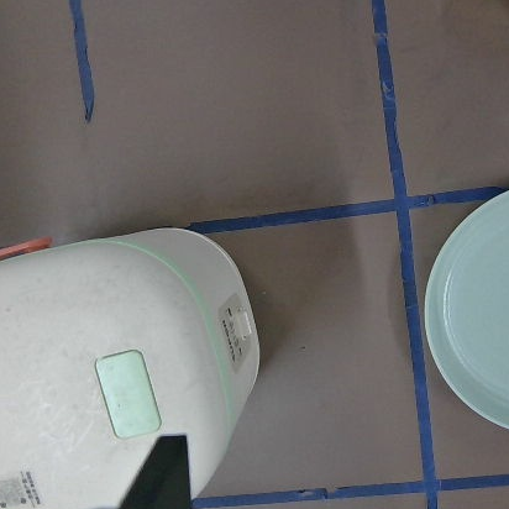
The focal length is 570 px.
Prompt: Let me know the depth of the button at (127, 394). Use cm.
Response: 30 centimetres

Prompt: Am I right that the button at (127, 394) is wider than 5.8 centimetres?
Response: No

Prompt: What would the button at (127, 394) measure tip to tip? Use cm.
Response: 4 centimetres

